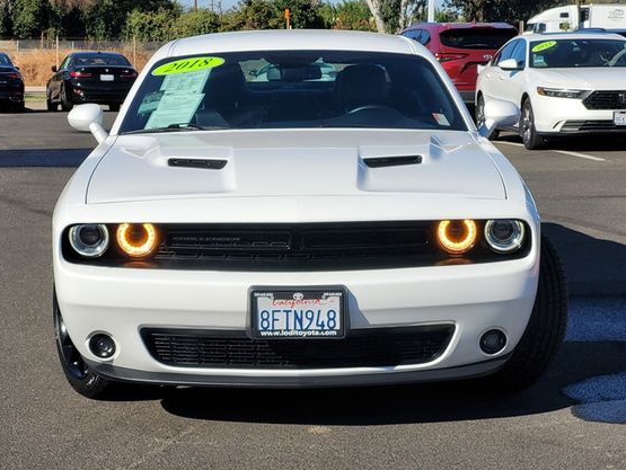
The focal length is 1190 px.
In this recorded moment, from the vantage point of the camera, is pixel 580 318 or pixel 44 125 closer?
pixel 580 318

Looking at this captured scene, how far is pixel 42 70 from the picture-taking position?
43472 millimetres

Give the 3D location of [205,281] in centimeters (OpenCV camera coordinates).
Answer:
(-36, 16, 401)

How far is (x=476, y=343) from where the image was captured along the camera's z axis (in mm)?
4219

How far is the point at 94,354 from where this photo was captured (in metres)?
4.28

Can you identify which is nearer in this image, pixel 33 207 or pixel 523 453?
pixel 523 453

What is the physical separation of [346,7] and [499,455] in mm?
68877

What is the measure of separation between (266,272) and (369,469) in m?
0.75

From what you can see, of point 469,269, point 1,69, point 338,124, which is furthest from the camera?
point 1,69

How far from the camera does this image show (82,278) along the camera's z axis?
4.13 metres

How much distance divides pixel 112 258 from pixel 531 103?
11.2m

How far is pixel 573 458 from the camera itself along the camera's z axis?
4113mm

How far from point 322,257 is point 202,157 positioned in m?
0.78

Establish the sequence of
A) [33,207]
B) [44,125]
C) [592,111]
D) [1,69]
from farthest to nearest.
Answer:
[1,69] > [44,125] > [592,111] > [33,207]

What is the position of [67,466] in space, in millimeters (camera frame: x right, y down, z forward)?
(-839, 789, 4045)

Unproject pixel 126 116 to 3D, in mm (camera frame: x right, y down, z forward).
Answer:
(-884, -562, 5620)

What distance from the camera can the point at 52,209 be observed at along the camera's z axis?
394 inches

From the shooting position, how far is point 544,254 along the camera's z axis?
474cm

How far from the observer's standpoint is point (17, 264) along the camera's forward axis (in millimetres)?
7654

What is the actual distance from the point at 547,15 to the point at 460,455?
31.1 m

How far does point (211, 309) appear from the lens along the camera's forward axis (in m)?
4.01

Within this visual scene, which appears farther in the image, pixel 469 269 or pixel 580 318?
pixel 580 318

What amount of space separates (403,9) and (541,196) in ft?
134
